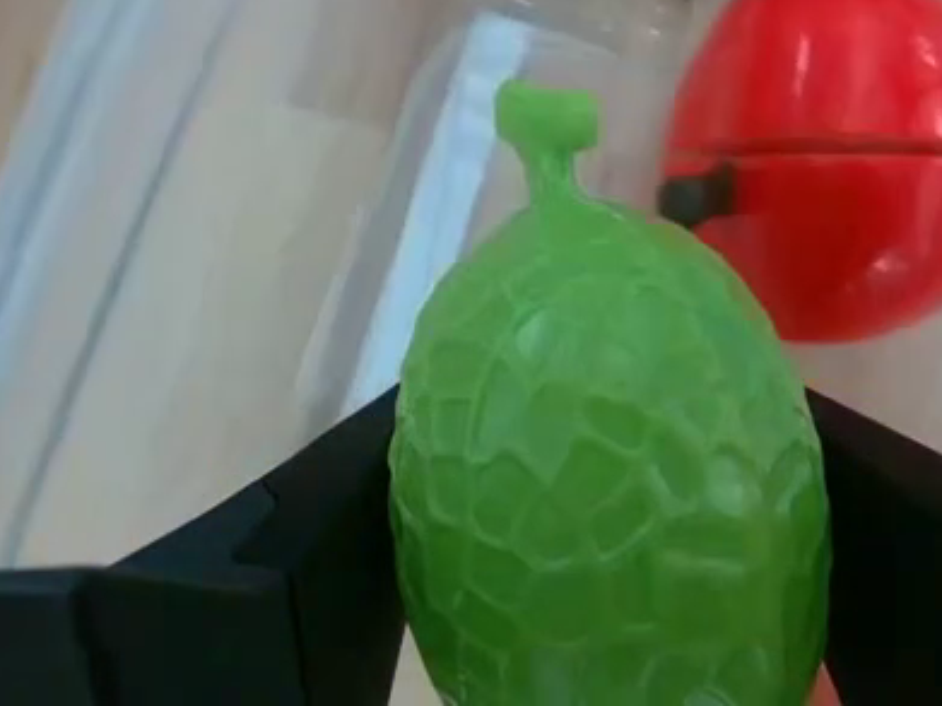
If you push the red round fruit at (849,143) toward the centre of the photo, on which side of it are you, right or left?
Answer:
right
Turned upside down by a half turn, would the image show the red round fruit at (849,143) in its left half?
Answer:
yes
